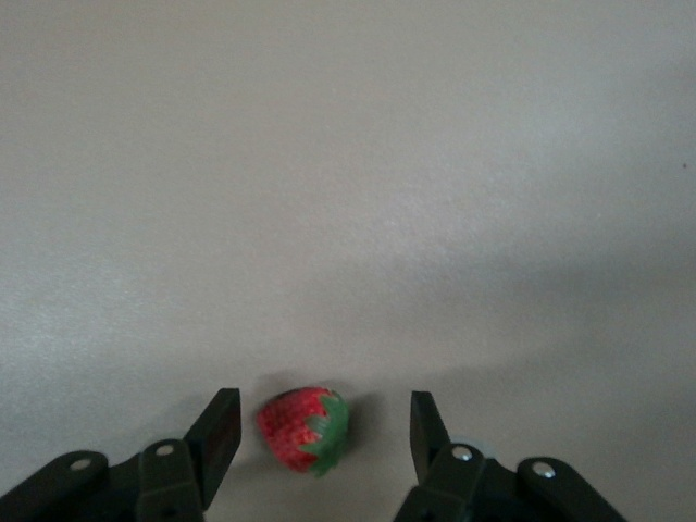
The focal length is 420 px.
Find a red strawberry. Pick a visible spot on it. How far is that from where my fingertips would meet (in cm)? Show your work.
Where the fingertips would meet: at (325, 425), depth: about 16.4 cm
Red strawberry: at (302, 429), depth: about 15.2 cm
Ahead = object depth - fingertip depth = 15.2 - 16.4 = -1.2 cm
Right of the fingertips: about -0.7 cm
Down from the fingertips: about -0.3 cm
Straight-line distance = sqrt(ahead^2 + right^2 + down^2) = sqrt((-1.2)^2 + (-0.7)^2 + (-0.3)^2) = 1.4 cm
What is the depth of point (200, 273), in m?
0.176
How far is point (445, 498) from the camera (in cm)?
8.8
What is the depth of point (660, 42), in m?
0.221
